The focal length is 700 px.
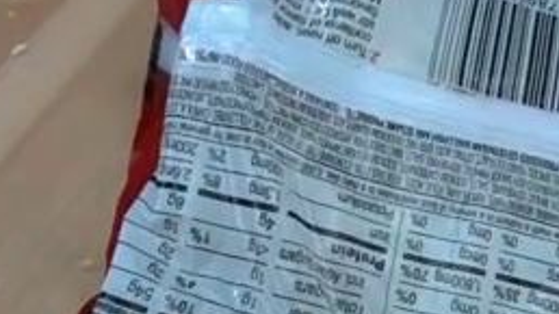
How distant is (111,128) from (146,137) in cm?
3.0

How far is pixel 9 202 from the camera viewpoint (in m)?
0.133

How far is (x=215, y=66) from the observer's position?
12.0cm

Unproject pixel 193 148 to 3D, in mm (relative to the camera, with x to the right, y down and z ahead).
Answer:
(-14, -1, 115)

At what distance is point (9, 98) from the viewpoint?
0.147 m

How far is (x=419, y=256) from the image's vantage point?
0.368 ft

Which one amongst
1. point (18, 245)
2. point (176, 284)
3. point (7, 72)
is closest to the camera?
point (176, 284)

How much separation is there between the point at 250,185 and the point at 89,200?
4.0 cm

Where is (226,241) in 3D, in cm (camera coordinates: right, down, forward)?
(-0.8, 1.3, 11.0)

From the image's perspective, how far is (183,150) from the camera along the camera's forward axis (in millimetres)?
115

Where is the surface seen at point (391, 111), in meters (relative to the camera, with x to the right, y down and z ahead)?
(0.019, -0.007, 0.119)

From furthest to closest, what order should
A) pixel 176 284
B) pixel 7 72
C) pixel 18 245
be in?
pixel 7 72 → pixel 18 245 → pixel 176 284

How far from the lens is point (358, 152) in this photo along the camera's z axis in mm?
117

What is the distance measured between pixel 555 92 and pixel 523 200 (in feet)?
0.071

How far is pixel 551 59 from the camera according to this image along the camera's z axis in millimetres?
126

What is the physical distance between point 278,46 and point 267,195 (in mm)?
26

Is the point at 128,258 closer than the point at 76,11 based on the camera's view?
Yes

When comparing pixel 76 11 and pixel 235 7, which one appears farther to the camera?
pixel 76 11

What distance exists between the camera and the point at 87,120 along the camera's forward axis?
14.8 centimetres

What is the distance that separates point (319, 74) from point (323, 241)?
0.029 metres

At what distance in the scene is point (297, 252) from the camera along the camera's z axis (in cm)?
11.0

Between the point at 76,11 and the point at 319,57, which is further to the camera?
the point at 76,11
